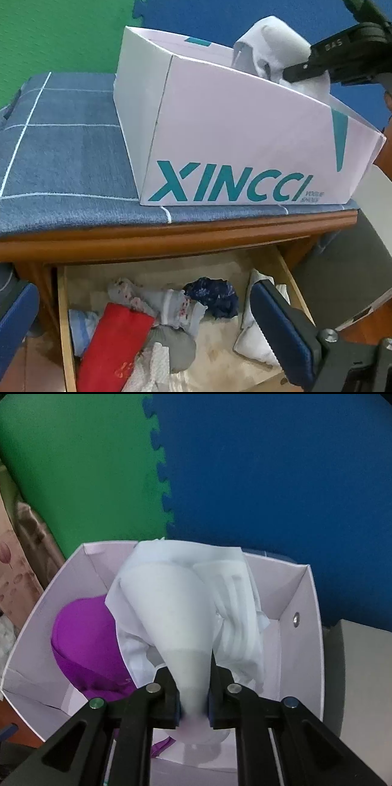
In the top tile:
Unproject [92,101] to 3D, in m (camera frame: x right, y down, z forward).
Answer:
(-0.140, -0.135, 0.316)

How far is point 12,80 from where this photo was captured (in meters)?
0.404

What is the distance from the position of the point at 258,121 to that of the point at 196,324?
286 millimetres

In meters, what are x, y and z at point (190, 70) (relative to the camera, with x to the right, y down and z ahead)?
(0.000, -0.070, 0.131)

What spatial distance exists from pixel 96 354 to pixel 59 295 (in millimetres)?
90

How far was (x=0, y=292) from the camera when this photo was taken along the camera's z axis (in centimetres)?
18.5

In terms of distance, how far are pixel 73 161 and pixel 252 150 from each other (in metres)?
0.153

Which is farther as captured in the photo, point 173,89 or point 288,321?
point 173,89

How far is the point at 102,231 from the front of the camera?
167 millimetres

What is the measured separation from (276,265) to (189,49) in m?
0.377

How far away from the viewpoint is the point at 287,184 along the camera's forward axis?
0.765 ft

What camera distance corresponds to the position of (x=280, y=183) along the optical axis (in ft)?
0.750

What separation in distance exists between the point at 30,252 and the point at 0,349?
0.108m

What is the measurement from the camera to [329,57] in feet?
0.667

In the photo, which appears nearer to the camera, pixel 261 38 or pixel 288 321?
pixel 288 321

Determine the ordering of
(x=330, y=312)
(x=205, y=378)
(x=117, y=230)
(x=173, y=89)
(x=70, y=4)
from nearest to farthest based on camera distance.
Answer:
(x=173, y=89) < (x=117, y=230) < (x=205, y=378) < (x=70, y=4) < (x=330, y=312)

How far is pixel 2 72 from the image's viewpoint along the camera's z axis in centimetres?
38.3

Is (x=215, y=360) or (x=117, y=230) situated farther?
(x=215, y=360)

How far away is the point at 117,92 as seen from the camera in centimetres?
30.2

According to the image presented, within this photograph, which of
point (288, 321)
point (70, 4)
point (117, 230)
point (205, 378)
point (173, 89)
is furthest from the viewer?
point (70, 4)

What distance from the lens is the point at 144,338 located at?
0.247 metres

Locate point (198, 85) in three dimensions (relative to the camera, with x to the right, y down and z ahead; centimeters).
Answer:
(0.3, -6.4, 13.8)

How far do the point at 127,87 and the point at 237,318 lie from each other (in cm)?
37.7
